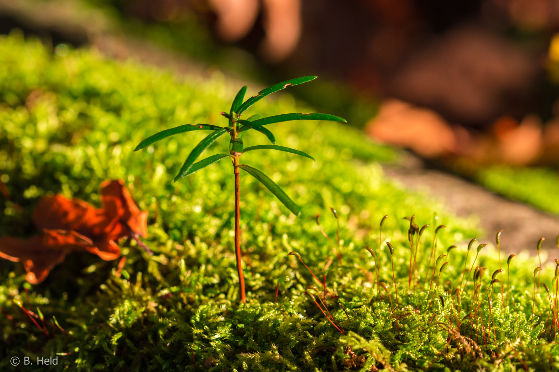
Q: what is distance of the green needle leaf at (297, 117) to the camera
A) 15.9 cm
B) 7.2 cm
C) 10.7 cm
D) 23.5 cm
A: C)
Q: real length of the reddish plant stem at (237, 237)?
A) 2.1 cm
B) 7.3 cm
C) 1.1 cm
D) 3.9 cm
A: D)
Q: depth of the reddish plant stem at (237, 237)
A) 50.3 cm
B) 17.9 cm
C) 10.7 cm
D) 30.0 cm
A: C)
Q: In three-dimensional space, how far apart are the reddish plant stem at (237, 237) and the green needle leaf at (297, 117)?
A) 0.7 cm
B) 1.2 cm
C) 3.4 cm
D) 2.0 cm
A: C)
